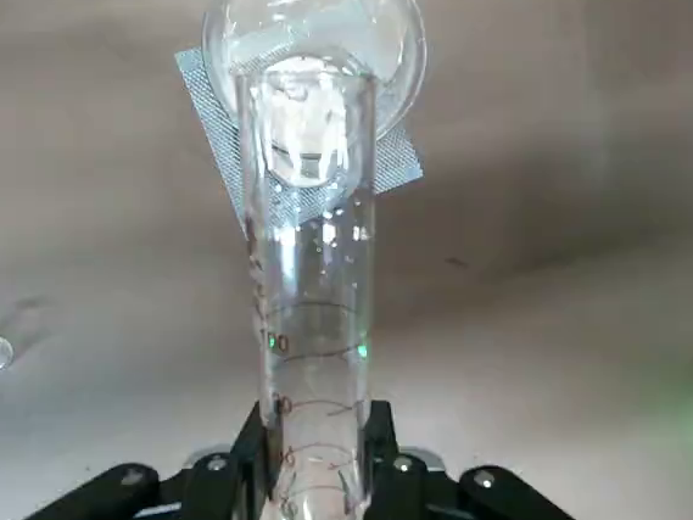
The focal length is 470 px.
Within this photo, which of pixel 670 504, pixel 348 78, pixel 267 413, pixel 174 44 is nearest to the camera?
pixel 348 78

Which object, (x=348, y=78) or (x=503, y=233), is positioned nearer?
(x=348, y=78)

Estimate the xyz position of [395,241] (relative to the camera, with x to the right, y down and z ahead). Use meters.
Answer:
(0.046, -0.017, 0.451)

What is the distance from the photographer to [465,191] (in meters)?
0.456

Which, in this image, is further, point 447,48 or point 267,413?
point 447,48

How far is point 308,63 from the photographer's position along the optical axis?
0.216 meters

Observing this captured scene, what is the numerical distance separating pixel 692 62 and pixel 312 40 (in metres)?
0.453

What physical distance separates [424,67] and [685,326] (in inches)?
14.81

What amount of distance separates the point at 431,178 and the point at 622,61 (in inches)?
8.85

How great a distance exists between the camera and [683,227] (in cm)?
47.8

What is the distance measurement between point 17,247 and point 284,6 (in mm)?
351

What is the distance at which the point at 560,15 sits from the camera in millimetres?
457

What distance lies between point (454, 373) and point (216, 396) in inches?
9.09

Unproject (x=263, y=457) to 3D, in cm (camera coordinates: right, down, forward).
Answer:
(-2.3, 5.4, 12.7)

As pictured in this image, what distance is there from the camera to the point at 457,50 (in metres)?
0.449

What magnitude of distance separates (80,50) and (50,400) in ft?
1.035

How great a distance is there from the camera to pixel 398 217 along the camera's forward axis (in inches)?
17.75

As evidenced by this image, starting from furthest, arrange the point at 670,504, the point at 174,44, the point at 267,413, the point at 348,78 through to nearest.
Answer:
the point at 670,504 > the point at 174,44 > the point at 267,413 > the point at 348,78

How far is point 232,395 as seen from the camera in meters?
0.443

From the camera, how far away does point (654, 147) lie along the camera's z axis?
471mm

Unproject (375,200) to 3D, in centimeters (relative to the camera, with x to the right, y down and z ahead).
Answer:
(2.8, -5.6, 44.8)

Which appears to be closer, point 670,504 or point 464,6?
point 464,6

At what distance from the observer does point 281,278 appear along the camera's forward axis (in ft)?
0.330
